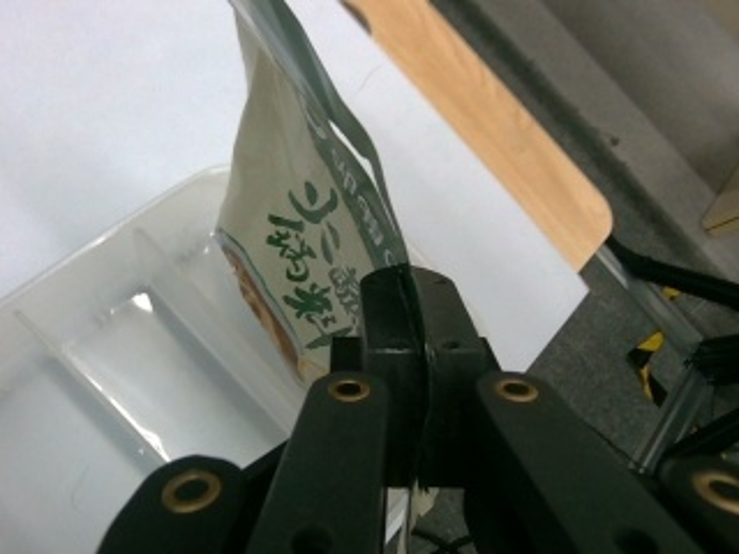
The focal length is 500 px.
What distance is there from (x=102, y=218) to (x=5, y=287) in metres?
0.052

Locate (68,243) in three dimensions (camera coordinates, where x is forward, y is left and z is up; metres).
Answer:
(0.234, 0.144, 0.016)

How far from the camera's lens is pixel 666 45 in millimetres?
1503

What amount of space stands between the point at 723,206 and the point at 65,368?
1.516 m

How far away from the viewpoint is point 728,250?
1.308 metres

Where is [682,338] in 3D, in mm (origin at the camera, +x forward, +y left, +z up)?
(1160, -718, -141)

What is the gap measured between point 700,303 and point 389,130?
1.196 metres

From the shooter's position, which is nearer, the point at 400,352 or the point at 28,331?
the point at 400,352

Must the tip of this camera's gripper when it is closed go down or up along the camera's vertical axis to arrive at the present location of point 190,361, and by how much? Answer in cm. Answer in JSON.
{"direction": "down", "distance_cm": 3.2}

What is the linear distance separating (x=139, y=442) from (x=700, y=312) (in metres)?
1.328

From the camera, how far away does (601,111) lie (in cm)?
132.1

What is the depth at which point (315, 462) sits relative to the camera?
0.057m

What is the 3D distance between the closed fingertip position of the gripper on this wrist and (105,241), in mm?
139

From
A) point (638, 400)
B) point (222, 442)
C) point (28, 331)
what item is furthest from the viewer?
point (638, 400)

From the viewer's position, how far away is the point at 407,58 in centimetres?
36.6

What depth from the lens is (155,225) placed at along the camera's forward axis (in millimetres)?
211

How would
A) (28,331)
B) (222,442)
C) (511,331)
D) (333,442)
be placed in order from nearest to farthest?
(333,442), (28,331), (222,442), (511,331)

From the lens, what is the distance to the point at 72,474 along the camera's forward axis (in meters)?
0.208

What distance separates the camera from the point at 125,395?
22.3cm

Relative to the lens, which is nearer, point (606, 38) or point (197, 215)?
point (197, 215)

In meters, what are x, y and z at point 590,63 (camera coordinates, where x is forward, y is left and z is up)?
(1.361, -0.596, 0.578)

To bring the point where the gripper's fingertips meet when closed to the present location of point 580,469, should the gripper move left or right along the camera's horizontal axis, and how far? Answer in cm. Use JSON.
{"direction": "right", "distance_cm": 1.7}

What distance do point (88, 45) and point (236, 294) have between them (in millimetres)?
160

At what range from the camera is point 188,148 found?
26.8cm

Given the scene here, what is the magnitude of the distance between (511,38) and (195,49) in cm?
120.7

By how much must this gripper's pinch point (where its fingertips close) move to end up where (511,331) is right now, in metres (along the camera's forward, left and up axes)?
(0.194, -0.080, -0.024)

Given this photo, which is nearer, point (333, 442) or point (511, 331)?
point (333, 442)
